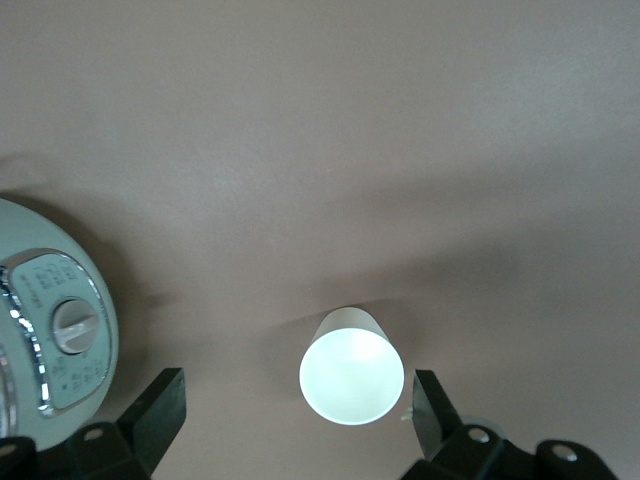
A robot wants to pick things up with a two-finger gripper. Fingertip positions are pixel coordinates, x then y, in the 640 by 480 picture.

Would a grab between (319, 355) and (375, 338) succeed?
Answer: No

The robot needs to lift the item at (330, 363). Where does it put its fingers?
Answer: [[295, 361], [406, 356]]

